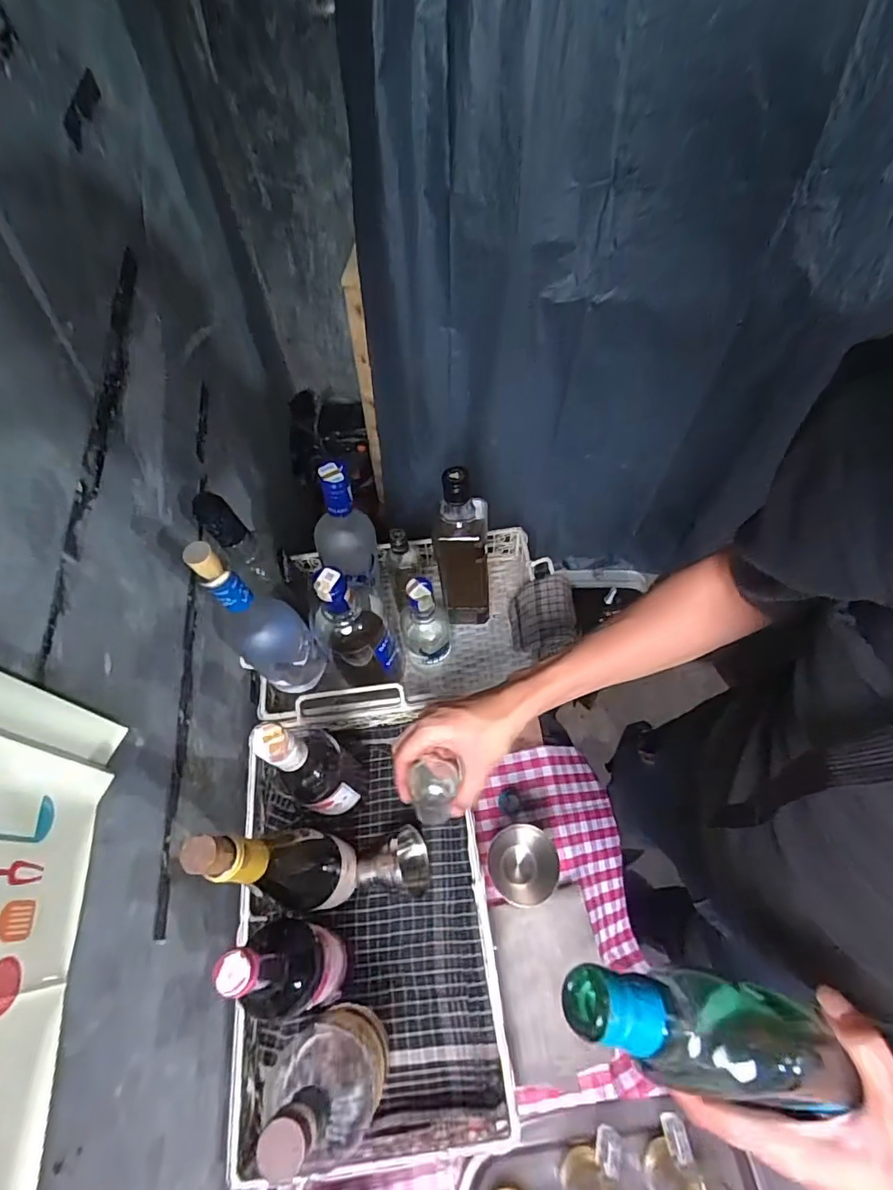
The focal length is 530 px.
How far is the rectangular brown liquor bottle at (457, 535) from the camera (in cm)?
63.4
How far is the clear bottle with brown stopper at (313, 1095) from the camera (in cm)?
44.7
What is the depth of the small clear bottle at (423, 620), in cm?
66.8
